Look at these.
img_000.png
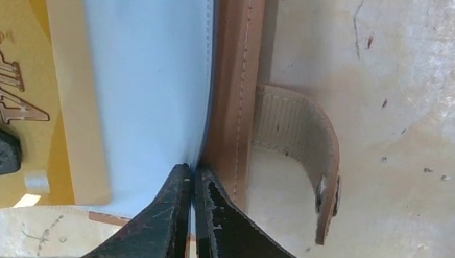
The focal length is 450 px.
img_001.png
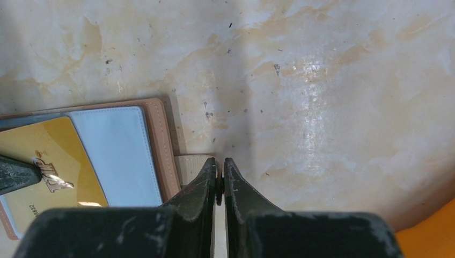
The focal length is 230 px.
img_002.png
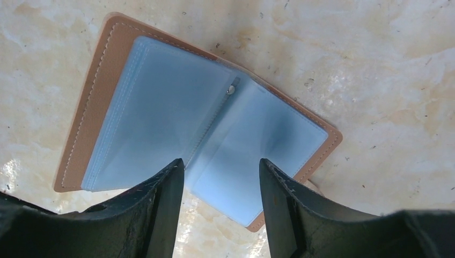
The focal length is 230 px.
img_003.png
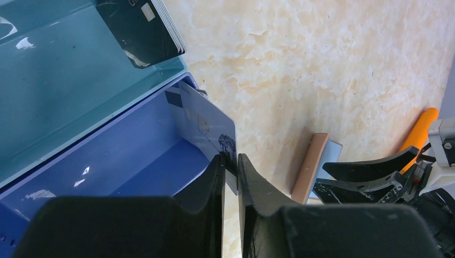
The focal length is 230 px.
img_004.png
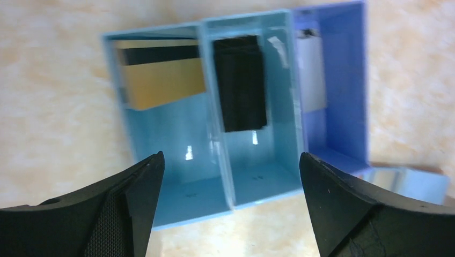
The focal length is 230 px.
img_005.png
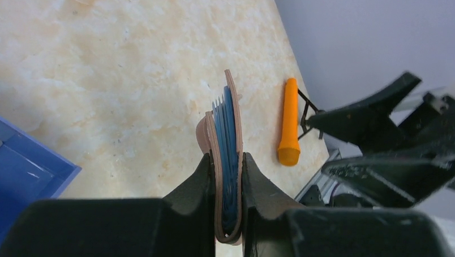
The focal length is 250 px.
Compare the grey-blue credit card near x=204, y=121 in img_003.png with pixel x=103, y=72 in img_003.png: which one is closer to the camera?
It's the grey-blue credit card near x=204, y=121 in img_003.png.
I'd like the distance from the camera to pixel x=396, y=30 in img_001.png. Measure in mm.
I'd estimate 128 mm.
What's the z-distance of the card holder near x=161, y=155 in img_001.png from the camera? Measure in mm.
Approximately 157 mm.
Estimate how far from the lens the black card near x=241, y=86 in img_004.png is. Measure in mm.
That's 255 mm.
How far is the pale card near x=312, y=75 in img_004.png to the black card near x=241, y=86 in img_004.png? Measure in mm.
Straight line: 93 mm.
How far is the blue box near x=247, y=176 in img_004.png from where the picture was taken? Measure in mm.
That's 263 mm.
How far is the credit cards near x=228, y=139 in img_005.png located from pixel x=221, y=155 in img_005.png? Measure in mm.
~10 mm
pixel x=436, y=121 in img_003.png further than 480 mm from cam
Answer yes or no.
no
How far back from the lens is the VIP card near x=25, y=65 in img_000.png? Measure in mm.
About 139 mm from the camera.
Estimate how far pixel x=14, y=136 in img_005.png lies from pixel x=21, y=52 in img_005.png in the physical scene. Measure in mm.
It comes to 112 mm.
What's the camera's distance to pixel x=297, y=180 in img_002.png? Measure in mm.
Its depth is about 160 mm.
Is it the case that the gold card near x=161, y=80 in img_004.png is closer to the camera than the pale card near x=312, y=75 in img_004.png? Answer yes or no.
yes
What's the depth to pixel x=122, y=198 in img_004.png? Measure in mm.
It's roughly 92 mm from the lens.
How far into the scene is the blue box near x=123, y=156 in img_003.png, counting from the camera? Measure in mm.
219 mm.
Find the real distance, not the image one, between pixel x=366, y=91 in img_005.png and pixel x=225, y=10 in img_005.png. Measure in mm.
I get 442 mm.
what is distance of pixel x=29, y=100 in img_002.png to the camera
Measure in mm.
Approximately 187 mm.
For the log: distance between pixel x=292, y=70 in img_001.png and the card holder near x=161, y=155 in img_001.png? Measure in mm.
Around 101 mm, point to point.
